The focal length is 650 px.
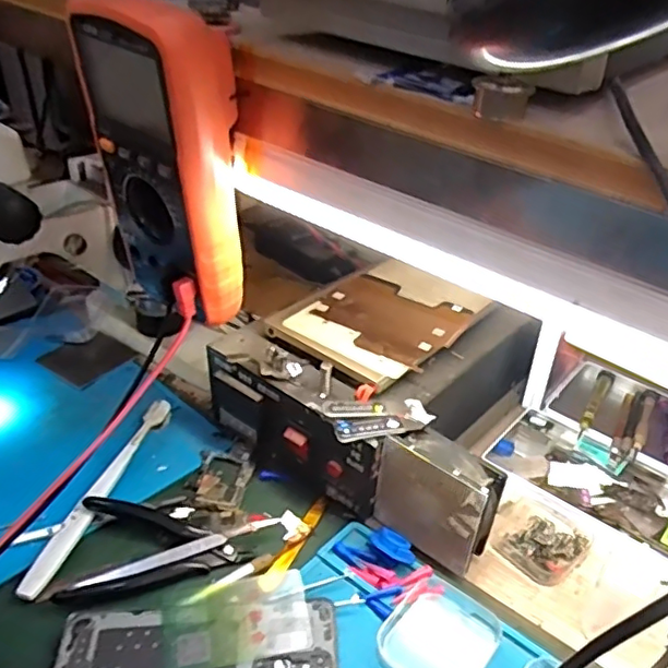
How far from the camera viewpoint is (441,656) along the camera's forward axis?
0.368 m

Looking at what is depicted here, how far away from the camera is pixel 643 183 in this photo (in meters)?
0.242

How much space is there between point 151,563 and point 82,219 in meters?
0.256

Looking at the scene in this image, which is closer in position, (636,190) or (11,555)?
(636,190)

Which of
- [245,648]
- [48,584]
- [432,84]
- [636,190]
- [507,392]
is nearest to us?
[636,190]

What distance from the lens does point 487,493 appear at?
1.244 ft

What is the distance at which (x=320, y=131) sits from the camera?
35.8 centimetres

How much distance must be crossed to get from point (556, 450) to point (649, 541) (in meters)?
0.110

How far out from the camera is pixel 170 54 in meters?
0.332

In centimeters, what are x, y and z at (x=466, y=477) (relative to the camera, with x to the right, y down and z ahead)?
(8.3, 9.0, 38.9)

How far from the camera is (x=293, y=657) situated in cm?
36.9

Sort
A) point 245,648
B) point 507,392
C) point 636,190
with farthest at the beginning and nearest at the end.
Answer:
point 507,392 > point 245,648 > point 636,190

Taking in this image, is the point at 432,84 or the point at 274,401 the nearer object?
the point at 432,84

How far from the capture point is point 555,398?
1.877 feet

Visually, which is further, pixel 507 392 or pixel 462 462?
pixel 507 392

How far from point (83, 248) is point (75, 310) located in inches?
7.13

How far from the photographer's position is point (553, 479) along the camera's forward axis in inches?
19.81

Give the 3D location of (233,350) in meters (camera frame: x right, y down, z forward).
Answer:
(-0.073, 0.014, 0.490)

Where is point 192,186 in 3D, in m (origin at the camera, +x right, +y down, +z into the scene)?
(-0.075, -0.079, 0.368)

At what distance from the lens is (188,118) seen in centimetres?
34.9

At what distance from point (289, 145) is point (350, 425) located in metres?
0.173

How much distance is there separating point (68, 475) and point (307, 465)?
0.515 ft

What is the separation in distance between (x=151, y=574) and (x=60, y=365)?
0.897ft
